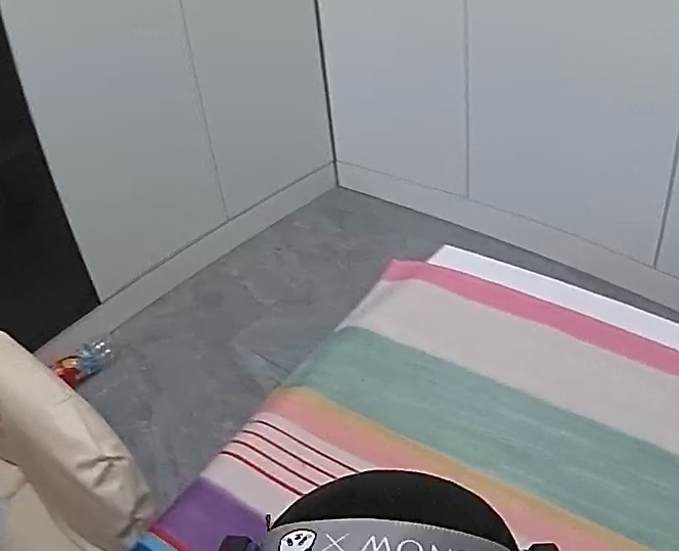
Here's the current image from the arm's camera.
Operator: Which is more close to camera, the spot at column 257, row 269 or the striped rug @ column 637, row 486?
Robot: It looks like the striped rug @ column 637, row 486 is nearer.
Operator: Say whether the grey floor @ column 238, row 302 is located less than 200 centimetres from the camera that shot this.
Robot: yes
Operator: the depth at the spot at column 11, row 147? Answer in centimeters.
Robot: The spot at column 11, row 147 sits about 106 centimetres away.
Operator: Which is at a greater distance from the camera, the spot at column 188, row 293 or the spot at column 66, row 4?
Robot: It would be the spot at column 188, row 293.
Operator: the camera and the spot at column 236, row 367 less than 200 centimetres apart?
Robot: yes
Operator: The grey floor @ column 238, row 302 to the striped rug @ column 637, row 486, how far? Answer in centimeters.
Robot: About 109 centimetres, straight-line.
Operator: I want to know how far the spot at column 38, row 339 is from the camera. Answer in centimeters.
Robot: Depth: 123 centimetres.
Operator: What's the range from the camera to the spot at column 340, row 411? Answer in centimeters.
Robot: About 47 centimetres from the camera.
